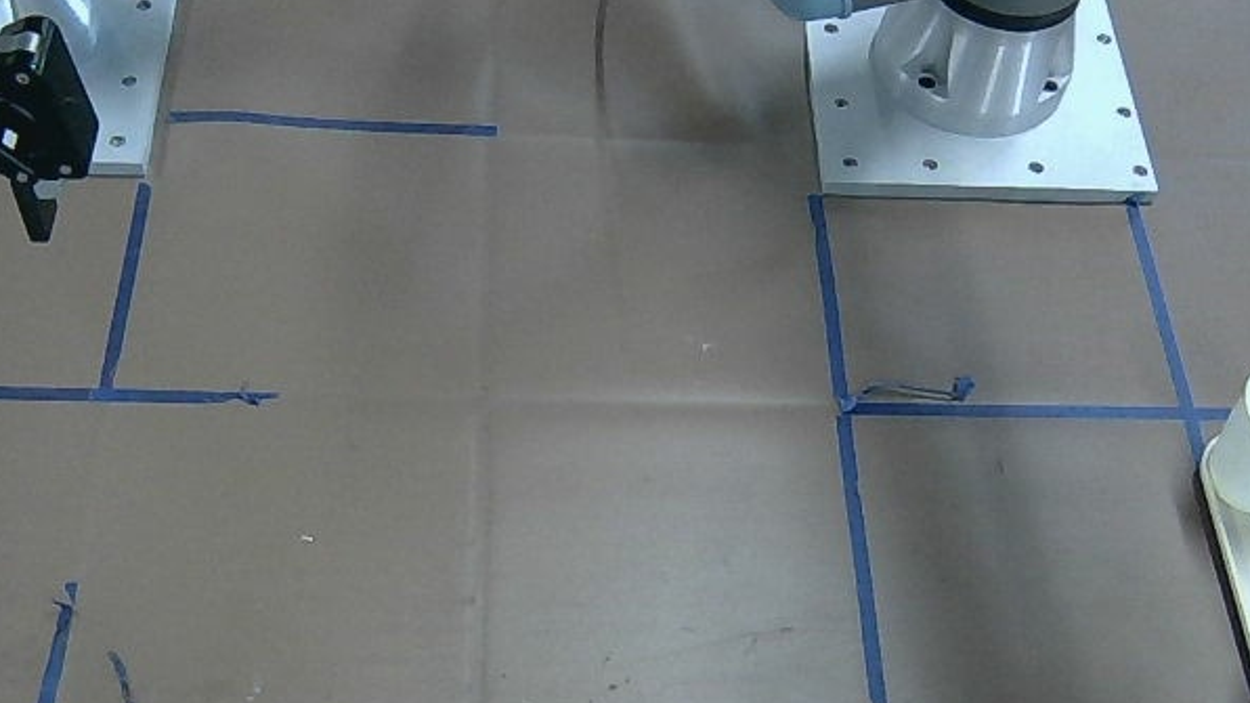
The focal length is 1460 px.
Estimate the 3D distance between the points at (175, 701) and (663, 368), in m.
0.385
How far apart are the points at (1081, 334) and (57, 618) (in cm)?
70.9
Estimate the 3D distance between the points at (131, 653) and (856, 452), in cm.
47.8
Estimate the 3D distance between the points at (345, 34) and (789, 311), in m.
0.421
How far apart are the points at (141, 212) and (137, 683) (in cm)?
36.4
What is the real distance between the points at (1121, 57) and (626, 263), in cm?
45.1
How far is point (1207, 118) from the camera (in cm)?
114.2
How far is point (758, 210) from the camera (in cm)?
106.3
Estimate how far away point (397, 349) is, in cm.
98.9
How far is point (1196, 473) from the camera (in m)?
0.965
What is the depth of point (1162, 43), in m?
1.171
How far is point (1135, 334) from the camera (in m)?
1.029
